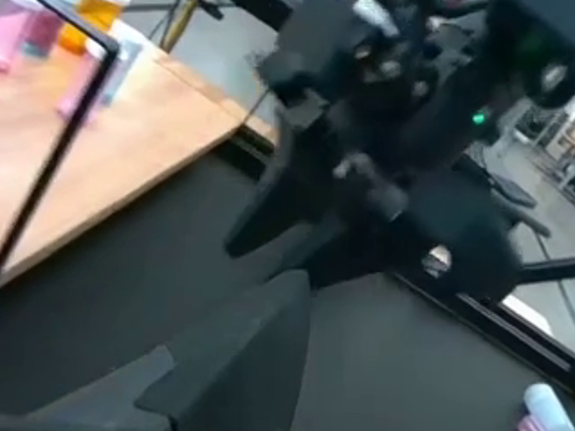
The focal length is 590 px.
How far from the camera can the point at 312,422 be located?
16.16 inches

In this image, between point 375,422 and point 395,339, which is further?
point 395,339

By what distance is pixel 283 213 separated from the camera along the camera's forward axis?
31.0 centimetres

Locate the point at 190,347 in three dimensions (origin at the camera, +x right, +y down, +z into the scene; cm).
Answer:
(-1.2, 1.7, 7.9)

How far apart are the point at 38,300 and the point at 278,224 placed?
158 millimetres

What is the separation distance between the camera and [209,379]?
0.069 meters

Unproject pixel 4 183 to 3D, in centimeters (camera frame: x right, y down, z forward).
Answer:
(-15.7, -1.9, 37.0)

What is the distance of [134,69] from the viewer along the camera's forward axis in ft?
2.006

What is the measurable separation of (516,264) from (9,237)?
220 mm

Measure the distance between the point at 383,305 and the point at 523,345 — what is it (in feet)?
0.715

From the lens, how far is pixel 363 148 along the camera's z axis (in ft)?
0.883

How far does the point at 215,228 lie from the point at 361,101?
31.3 cm

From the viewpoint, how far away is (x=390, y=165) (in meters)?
0.260

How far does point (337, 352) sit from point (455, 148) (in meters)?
0.274

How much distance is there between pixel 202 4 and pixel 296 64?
0.852m

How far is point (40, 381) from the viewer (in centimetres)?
33.4

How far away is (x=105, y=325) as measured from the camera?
1.270ft

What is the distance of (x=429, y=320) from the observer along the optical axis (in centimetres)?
63.0

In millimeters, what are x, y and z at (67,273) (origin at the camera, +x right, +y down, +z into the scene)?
(-135, 36, 407)

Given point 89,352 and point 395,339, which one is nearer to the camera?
point 89,352

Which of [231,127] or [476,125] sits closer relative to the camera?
[476,125]

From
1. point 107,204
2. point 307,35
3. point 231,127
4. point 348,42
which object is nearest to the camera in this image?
point 348,42

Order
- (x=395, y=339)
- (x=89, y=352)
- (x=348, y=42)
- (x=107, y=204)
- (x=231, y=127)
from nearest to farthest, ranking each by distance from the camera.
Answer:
(x=348, y=42) < (x=89, y=352) < (x=107, y=204) < (x=395, y=339) < (x=231, y=127)
